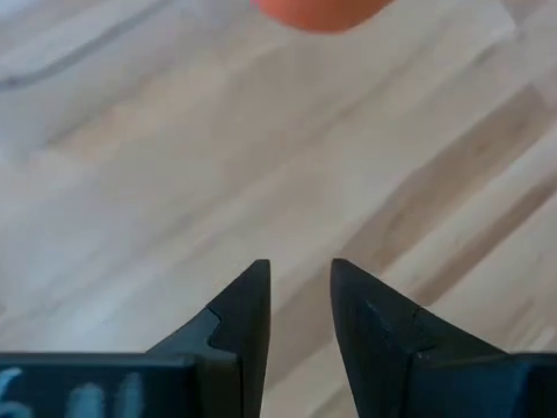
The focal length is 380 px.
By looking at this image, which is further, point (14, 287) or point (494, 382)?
point (14, 287)

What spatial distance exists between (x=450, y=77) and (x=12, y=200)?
0.330 m

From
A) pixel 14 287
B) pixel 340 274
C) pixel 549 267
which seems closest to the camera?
pixel 340 274

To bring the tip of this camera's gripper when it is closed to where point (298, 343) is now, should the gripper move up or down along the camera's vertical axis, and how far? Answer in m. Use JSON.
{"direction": "down", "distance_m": 0.074}

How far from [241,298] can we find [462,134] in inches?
11.19

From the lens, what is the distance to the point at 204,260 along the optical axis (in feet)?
0.829

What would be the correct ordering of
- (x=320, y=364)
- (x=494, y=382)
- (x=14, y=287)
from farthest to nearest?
(x=320, y=364)
(x=14, y=287)
(x=494, y=382)

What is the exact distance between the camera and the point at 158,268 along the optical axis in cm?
24.6

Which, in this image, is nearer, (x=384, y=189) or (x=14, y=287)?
(x=14, y=287)

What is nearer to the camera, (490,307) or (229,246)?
(229,246)

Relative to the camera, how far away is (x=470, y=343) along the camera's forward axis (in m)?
0.062

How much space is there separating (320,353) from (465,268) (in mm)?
132

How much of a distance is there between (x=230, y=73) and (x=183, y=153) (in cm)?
6.7

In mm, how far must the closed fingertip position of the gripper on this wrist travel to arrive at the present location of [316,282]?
163

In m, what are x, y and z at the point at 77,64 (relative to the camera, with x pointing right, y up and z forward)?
(-0.133, 0.095, 0.244)

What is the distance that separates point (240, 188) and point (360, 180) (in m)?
0.089

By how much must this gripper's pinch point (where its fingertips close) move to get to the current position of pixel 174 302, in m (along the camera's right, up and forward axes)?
(-0.076, -0.042, 0.137)

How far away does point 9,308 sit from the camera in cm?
22.5

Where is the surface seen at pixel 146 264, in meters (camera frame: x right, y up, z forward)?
(-0.087, -0.036, 0.245)

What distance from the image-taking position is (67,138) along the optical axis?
0.240 meters

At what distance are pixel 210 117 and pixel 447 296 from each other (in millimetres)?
221

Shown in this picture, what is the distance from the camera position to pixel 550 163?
0.319m

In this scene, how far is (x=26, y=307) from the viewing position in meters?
0.227

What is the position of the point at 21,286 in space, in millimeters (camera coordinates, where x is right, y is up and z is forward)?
(-160, -48, 228)

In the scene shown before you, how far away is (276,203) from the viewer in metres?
0.266

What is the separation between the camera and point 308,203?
0.271 meters

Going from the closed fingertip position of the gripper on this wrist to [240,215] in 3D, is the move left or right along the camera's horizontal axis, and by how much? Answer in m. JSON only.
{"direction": "left", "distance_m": 0.034}
